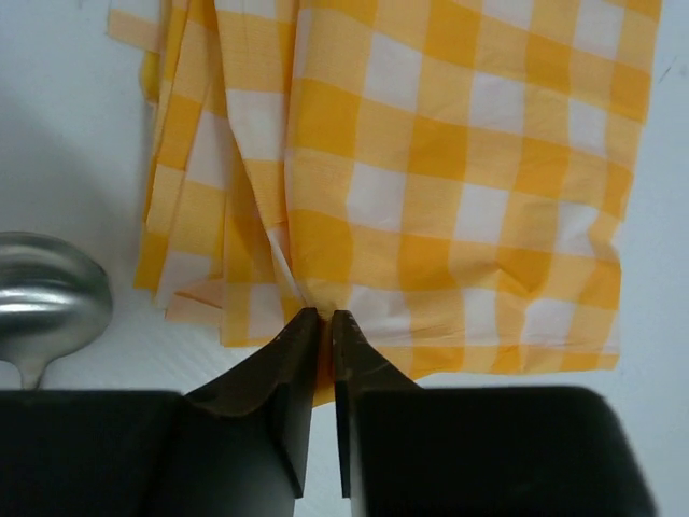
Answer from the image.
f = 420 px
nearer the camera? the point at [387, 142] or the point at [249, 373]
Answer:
point at [249, 373]
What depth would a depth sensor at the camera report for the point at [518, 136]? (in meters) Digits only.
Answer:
0.184
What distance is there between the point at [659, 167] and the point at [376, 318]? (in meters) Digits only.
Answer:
0.258
